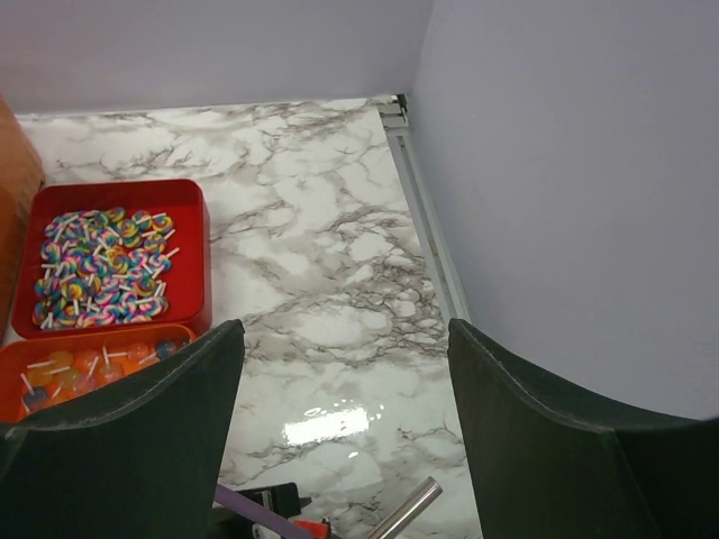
How much distance separates the camera from the spot at pixel x=319, y=254? No need to be exact. -> 574mm
Range to the spot at pixel x=32, y=317? No need to be exact. -> 459mm
So how far away from us is the spot at pixel x=106, y=319 in this picture? No need to be exact. -> 480mm
Estimate the camera's range to the spot at pixel x=391, y=134. No need to be exact. -> 707mm
Quick one: depth of the spot at pixel x=566, y=362? No need to be exact. -> 428mm
distance the spot at pixel x=342, y=79 and the spot at pixel x=319, y=254
No need to be exact. -> 297mm
Can you measure the spot at pixel x=106, y=319 to the spot at pixel x=418, y=42? No need to be exact. -> 563mm
How far away from the viewer does the spot at pixel x=418, y=42 sit? No need to be exact. -> 650mm
